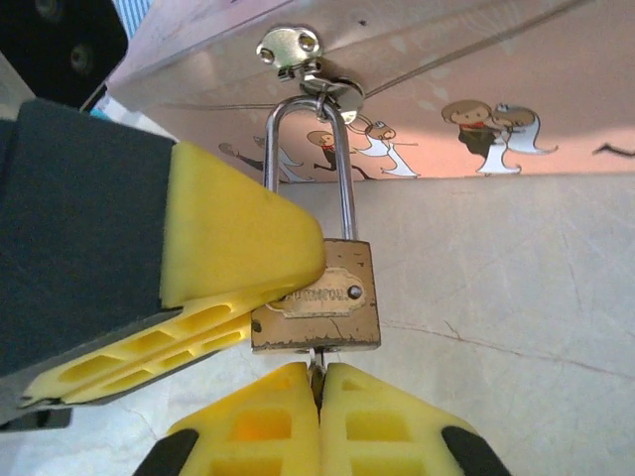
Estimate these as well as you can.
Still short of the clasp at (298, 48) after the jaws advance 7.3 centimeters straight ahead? No.
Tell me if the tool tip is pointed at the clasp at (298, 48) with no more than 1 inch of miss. No.
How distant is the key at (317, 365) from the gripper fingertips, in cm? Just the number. 0.8
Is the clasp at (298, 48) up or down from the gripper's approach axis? up
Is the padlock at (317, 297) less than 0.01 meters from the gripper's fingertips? No.
